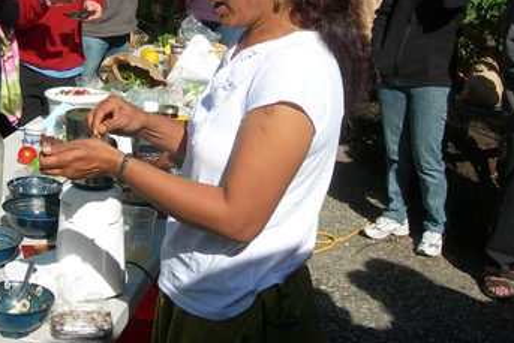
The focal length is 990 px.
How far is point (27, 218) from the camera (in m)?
2.54
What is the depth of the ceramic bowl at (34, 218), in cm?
256.9
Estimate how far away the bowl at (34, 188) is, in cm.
273.8
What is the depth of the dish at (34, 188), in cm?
273.8
